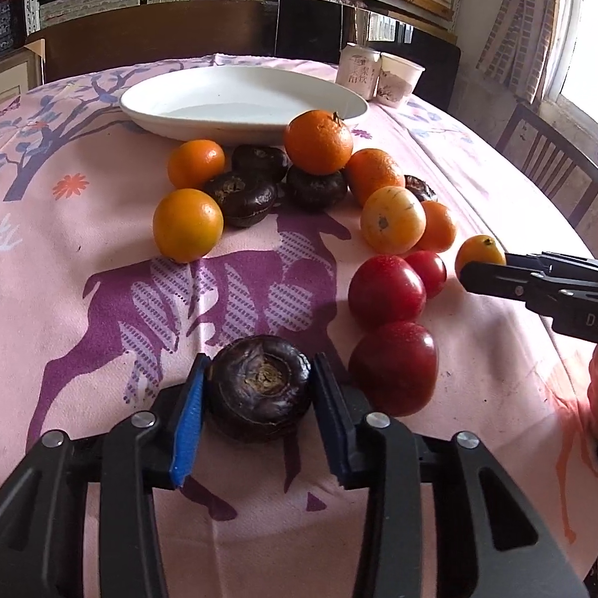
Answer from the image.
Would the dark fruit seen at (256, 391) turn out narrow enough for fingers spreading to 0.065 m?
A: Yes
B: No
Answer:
A
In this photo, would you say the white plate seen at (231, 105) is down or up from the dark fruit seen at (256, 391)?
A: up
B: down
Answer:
A
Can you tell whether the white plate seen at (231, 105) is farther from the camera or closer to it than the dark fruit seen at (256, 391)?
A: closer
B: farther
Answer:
B
